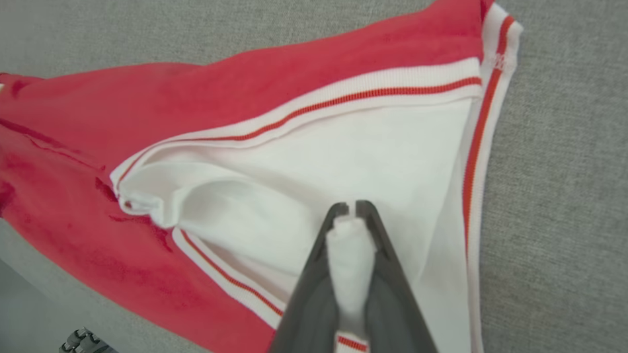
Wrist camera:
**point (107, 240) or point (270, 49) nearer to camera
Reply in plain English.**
That's point (270, 49).

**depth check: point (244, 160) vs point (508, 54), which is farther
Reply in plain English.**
The farther one is point (244, 160).

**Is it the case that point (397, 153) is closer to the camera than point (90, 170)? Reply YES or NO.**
YES.

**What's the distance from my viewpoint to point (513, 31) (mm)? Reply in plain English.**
The depth is 124mm.

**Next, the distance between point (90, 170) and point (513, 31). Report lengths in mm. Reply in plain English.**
Around 245mm.

